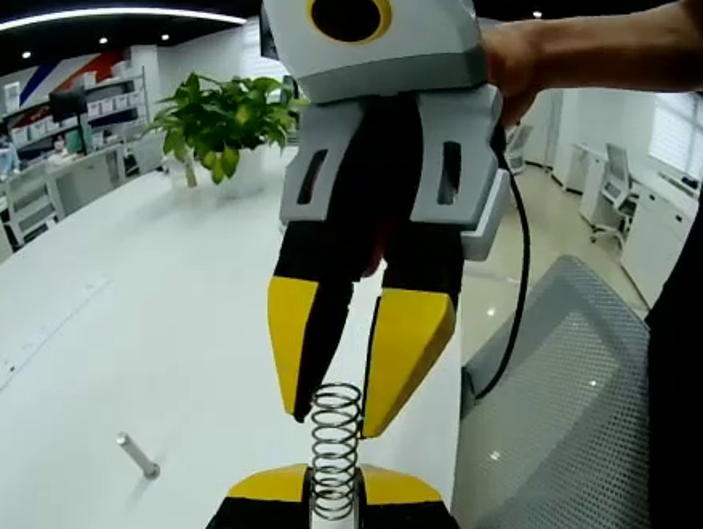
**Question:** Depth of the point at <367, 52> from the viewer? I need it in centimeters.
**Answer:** The depth at the point at <367, 52> is 10.7 cm.

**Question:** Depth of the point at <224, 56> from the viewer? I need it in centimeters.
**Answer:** The depth at the point at <224, 56> is 514.0 cm.

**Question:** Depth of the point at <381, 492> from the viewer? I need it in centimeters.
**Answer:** The depth at the point at <381, 492> is 7.7 cm.

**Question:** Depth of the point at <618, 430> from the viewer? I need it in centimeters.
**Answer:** The depth at the point at <618, 430> is 15.3 cm.

